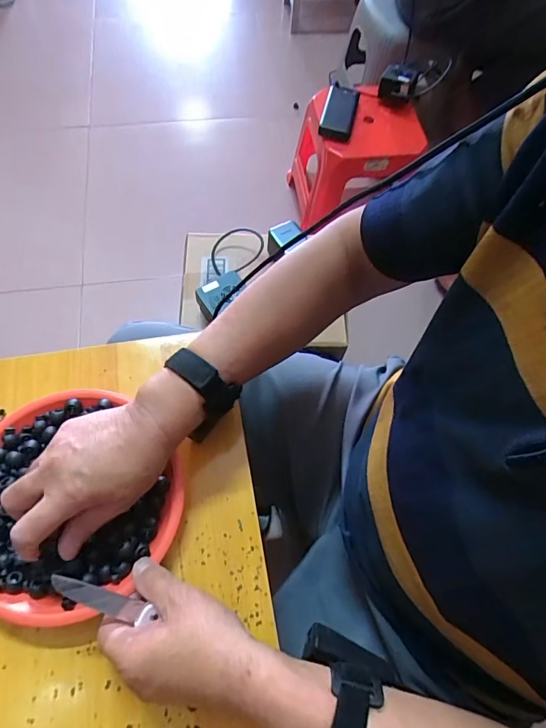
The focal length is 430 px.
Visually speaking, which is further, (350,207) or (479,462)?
(350,207)

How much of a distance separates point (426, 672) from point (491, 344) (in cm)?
33.5

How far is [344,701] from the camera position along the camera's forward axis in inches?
11.24

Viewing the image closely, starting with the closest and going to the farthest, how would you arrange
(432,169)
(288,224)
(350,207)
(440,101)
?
(432,169) → (350,207) → (288,224) → (440,101)

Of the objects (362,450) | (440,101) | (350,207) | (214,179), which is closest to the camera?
(350,207)

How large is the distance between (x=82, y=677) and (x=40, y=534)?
0.136m

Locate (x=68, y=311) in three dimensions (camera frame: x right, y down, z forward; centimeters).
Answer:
(-52.7, -13.5, 110.2)

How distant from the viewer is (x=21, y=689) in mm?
342

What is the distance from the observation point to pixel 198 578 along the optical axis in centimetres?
38.3

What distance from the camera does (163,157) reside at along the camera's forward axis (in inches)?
47.29

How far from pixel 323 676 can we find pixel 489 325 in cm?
27.0

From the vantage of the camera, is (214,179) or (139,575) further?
(214,179)

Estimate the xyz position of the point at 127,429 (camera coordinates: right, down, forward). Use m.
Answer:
(-0.117, 0.053, 0.345)

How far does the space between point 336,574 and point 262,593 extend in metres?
0.123

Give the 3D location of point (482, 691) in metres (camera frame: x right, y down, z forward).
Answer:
(0.191, 0.299, 0.390)

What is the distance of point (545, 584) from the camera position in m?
0.243

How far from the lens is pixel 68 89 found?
1.467m

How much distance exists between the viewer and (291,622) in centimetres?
47.3

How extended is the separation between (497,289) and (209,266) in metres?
0.536

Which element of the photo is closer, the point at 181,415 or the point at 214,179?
the point at 181,415

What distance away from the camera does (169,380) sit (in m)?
0.361

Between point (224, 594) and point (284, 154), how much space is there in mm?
1318

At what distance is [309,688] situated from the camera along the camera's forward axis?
0.936 feet
